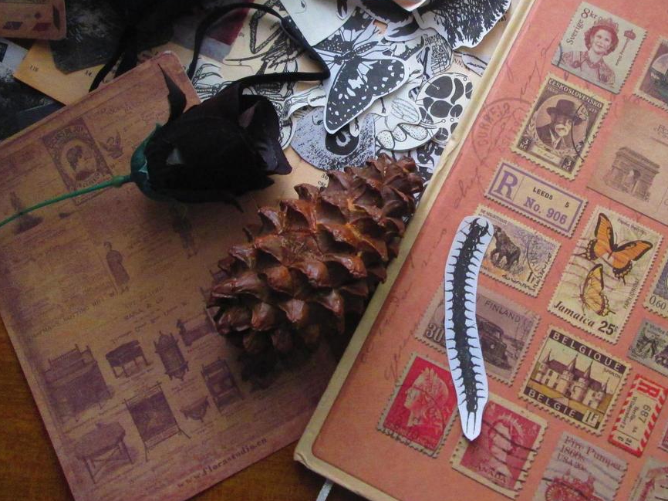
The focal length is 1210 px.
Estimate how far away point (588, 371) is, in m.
0.50
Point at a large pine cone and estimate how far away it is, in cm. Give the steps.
Location: (314, 258)
Endpoints: (231, 340), (413, 162)
Apparent size = √((413 - 231)² + (340 - 162)²) = 255 px
Physical size ≈ 9.8 cm
Distance from the camera = focal length × physical size / apparent size = 1210 × 9.8 / 255 = 46.5 cm
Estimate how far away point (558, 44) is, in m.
0.52
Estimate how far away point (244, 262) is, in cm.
46.8
